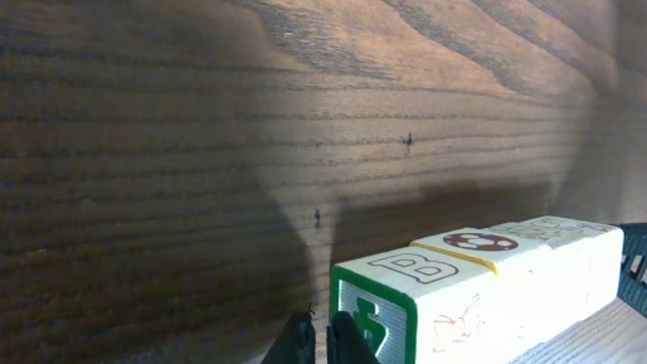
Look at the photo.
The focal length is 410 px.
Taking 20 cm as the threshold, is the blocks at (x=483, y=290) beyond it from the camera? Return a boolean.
False

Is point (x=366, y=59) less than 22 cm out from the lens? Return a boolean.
True

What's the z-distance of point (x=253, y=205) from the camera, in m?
0.091 m

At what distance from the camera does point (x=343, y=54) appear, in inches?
4.0 in

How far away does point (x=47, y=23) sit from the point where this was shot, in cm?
6.5 cm

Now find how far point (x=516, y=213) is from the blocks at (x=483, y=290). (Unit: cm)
7.9 cm

